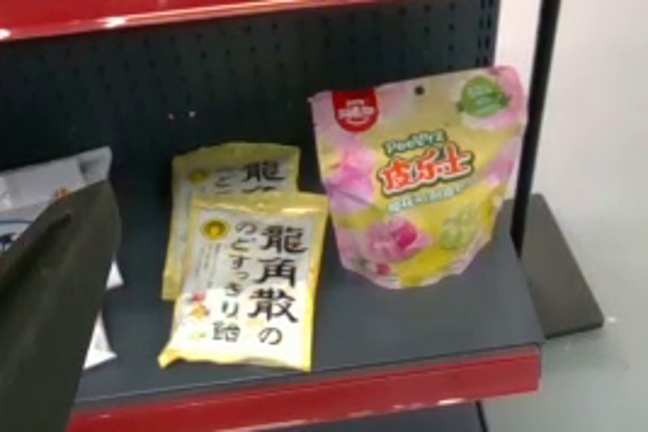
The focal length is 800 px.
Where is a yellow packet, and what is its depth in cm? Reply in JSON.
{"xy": [246, 307], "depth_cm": 71.3}
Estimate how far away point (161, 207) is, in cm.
82.5
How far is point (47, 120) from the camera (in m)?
0.816
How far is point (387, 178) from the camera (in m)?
0.661
